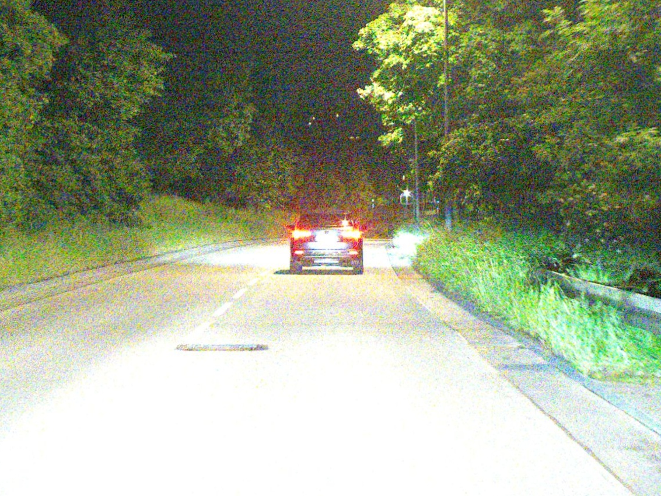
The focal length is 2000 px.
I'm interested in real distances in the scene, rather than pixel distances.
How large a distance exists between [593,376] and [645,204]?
18.3 feet

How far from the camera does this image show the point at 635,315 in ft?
57.5

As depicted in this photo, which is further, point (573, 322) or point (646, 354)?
point (573, 322)

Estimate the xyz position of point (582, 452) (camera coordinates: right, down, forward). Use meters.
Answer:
(1.56, 1.25, 12.34)

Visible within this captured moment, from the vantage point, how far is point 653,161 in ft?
63.7

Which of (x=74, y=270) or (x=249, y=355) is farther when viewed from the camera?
(x=74, y=270)

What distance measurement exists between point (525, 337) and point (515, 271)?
4893mm

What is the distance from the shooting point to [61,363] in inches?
741

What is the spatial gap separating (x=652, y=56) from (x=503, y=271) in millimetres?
11532

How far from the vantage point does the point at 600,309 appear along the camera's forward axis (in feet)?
64.7

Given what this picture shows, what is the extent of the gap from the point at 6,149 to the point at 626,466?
2018cm

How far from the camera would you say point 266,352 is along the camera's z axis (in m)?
20.6

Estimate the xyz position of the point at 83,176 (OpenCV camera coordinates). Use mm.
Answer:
(-6250, -1801, 50568)

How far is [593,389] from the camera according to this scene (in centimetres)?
1639

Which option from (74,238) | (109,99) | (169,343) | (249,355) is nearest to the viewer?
(249,355)

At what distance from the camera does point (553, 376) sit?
17757mm

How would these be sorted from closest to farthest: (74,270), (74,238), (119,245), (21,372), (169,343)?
(21,372) < (169,343) < (74,270) < (74,238) < (119,245)

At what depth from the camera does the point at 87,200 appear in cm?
5257

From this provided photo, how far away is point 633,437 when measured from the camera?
13042 millimetres

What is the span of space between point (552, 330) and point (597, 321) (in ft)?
11.1

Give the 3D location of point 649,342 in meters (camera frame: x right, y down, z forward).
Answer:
(2.75, 0.81, 17.28)

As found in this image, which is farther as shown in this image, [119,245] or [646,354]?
[119,245]

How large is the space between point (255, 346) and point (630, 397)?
725cm
